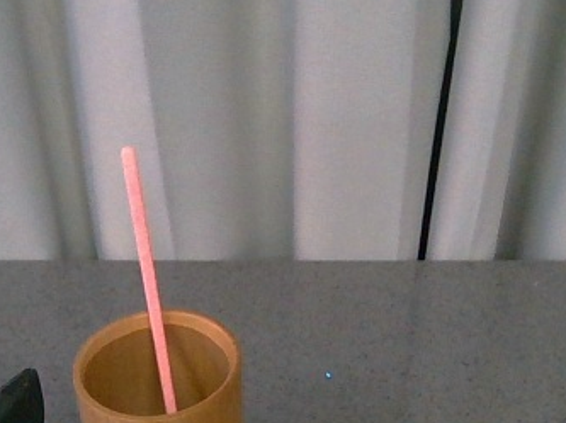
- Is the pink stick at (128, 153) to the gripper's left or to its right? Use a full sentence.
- For alignment with the pink stick at (128, 153), the direction of travel is left.
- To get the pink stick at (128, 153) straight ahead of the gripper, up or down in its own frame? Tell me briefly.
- Move the gripper down.
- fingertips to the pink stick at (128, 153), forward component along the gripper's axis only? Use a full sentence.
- Depth-wise, along the approach, the pink stick at (128, 153) lies in front of the fingers by 24.9 cm.
